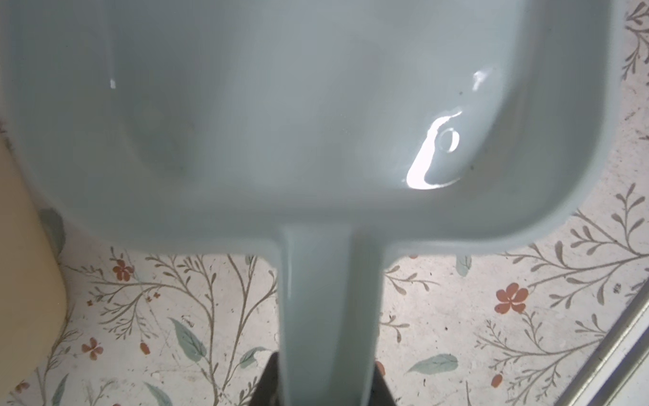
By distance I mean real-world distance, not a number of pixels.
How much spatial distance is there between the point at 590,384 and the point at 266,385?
0.213 m

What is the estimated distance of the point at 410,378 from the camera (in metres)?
0.203

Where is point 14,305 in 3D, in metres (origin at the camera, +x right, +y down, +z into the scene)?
(-0.164, 0.050, 0.169)

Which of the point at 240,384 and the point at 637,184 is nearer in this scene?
the point at 637,184

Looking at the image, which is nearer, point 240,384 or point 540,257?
point 540,257

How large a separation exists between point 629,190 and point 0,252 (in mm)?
334

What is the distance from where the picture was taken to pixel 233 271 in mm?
195

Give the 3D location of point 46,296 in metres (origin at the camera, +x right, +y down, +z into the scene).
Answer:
(-0.164, 0.051, 0.189)

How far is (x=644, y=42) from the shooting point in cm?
15.7

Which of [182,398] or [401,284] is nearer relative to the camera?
[401,284]

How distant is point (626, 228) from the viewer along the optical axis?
0.578 feet

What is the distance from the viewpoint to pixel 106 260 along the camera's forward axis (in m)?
0.199

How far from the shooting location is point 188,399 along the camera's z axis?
0.216m

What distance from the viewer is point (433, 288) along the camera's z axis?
190 mm

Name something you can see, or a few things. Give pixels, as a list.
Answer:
- dustpan (286, 50)

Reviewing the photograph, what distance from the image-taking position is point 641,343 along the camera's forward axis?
0.621 feet

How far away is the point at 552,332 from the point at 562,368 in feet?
0.075

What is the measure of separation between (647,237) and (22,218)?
0.350 meters
